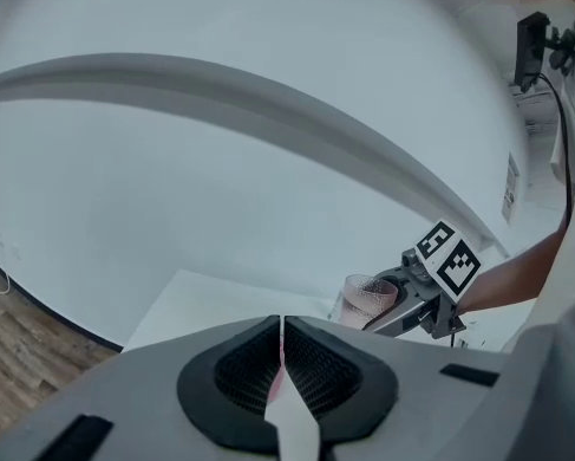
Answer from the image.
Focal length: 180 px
The z-distance from the camera to the cup at x=367, y=298 is 8.8 in.
Measured in 3D, the distance from the surface at x=195, y=259 to the cup at x=367, y=298 is 27.0 in.
The picture puts the surface at x=216, y=237 at a depth of 27.3 in.
The z-distance from the camera to the surface at x=338, y=201 is 30.1 in.
Measured point to point, the surface at x=216, y=237 and the surface at x=338, y=201 are 21.2 in apart.
The surface at x=241, y=203 sits 27.0 in from the camera.
